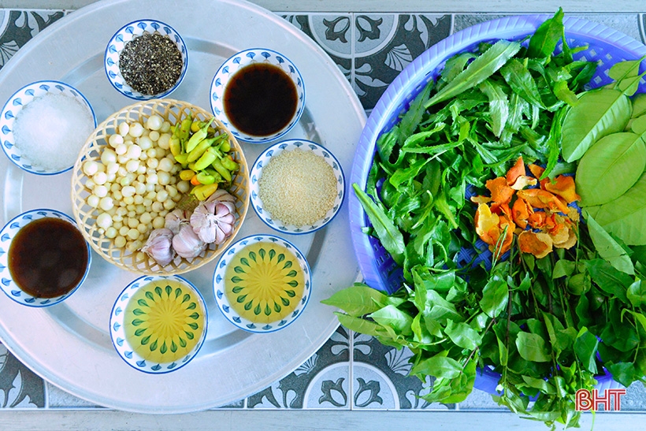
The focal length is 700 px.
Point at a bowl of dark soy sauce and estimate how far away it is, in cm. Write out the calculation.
Pixel: (258, 95)
Edge pixels: (219, 68), (297, 122)
Apparent size = √((297 − 219)² + (122 − 68)²) = 95 px
Actual size ≈ 9.8 cm
Distance from the camera = focal length × actual size ÷ apparent size = 700 × 9.8 ÷ 95 = 72.2 cm
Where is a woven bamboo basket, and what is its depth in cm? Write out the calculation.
Pixel: (90, 213)
Edge pixels: (120, 267), (183, 102)
Apparent size = √((183 − 120)² + (267 − 102)²) = 177 px
Actual size ≈ 17.9 cm
Distance from the camera = focal length × actual size ÷ apparent size = 700 × 17.9 ÷ 177 = 70.8 cm
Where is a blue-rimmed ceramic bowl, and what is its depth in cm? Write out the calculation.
Pixel: (261, 287)
Edge pixels: (223, 314), (302, 253)
Apparent size = √((302 − 223)² + (314 − 253)²) = 100 px
Actual size ≈ 10.3 cm
Distance from the camera = focal length × actual size ÷ apparent size = 700 × 10.3 ÷ 100 = 72.1 cm
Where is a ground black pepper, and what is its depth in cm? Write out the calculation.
Pixel: (150, 64)
Edge pixels: (119, 62), (181, 65)
Apparent size = √((181 − 119)² + (65 − 62)²) = 62 px
Actual size ≈ 6.4 cm
Distance from the camera = focal length × actual size ÷ apparent size = 700 × 6.4 ÷ 62 = 72.3 cm
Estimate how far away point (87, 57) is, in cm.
72.9
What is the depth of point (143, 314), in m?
0.71
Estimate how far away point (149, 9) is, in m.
0.73
